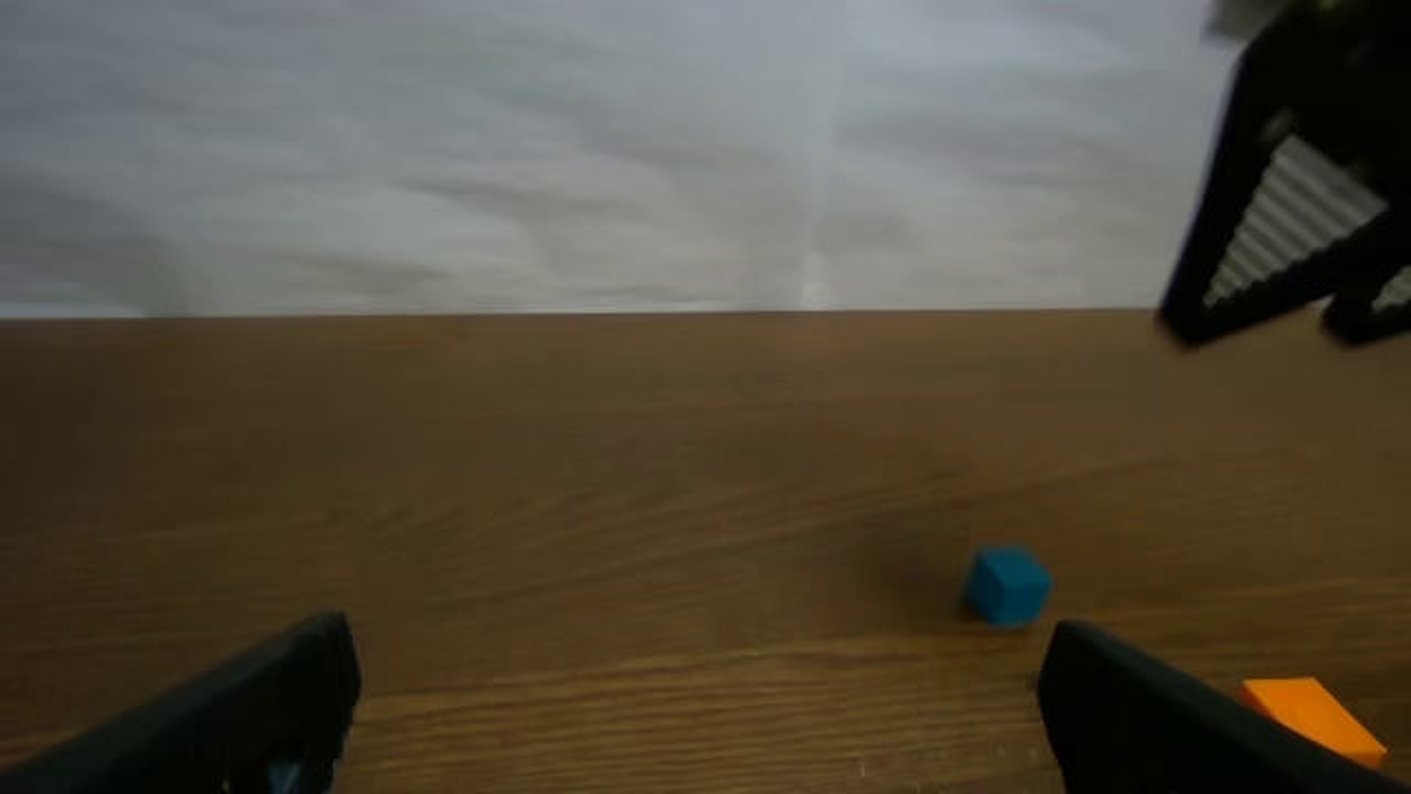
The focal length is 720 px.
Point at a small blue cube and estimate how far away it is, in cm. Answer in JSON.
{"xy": [1006, 592], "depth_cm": 34.0}
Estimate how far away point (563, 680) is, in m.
0.302
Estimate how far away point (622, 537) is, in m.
0.385
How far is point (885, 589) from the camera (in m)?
0.365
